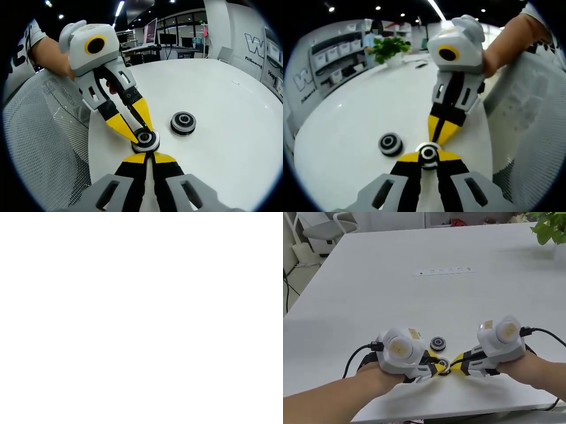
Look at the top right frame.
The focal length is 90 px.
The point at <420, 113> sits 0.221 m from the camera.
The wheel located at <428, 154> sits 0.127 m from the camera.
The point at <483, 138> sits 0.147 m from the camera.
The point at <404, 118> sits 0.212 m from the camera.
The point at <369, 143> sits 0.158 m from the camera.
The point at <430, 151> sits 0.127 m from the camera.
